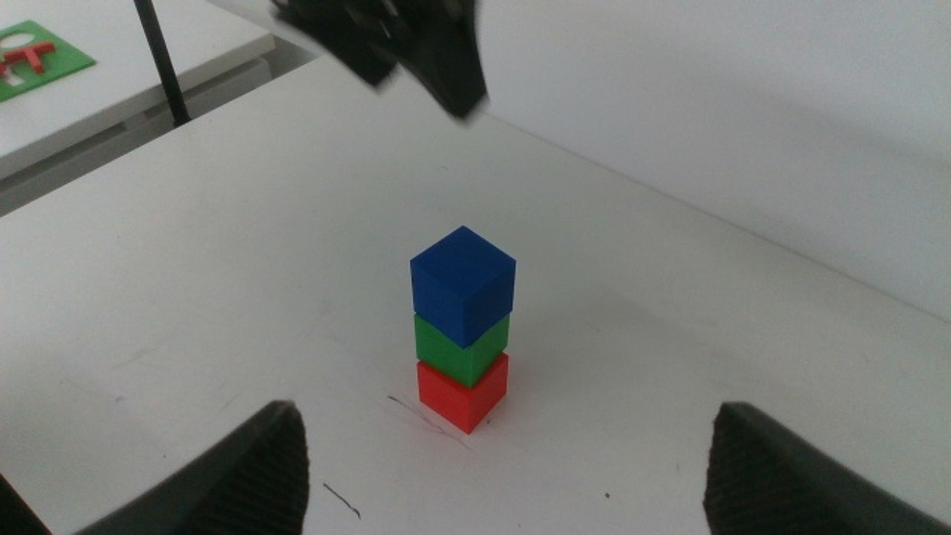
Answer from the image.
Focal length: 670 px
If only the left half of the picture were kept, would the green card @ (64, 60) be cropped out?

No.

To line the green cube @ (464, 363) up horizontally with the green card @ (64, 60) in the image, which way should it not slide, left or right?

Right.

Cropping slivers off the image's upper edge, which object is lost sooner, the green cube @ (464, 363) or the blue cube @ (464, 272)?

The blue cube.

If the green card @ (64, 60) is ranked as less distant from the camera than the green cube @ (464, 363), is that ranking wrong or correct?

Wrong.

